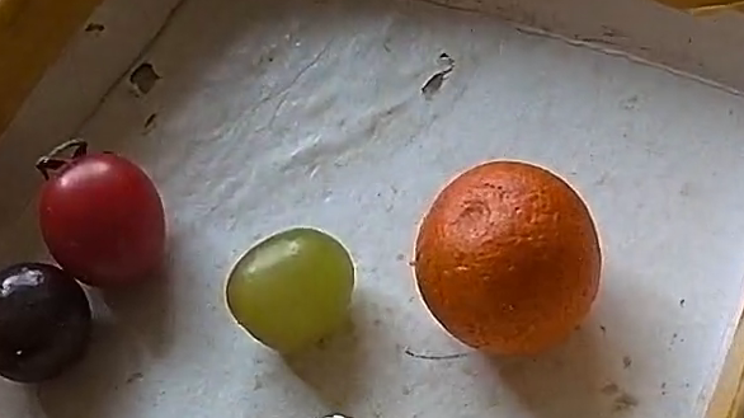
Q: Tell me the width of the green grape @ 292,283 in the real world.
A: 2.6 centimetres
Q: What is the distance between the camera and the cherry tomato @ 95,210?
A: 17.3 centimetres
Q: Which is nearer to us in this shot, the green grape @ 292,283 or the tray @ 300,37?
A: the green grape
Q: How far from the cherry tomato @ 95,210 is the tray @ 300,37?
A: 7.7 centimetres
